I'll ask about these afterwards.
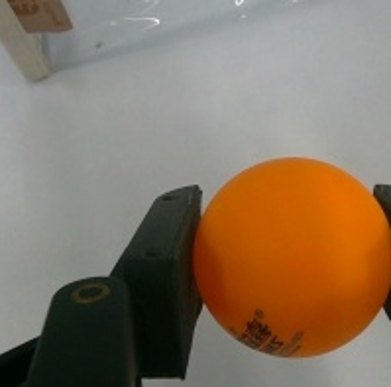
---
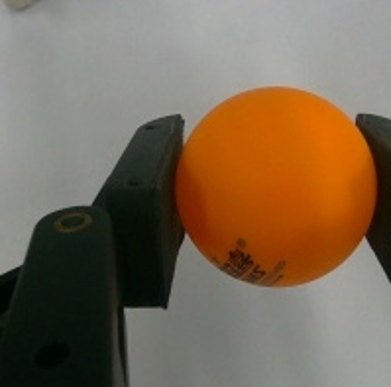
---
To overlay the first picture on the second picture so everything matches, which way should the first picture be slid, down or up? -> up
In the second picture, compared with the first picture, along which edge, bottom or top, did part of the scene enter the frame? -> bottom
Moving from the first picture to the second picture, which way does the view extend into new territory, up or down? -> down
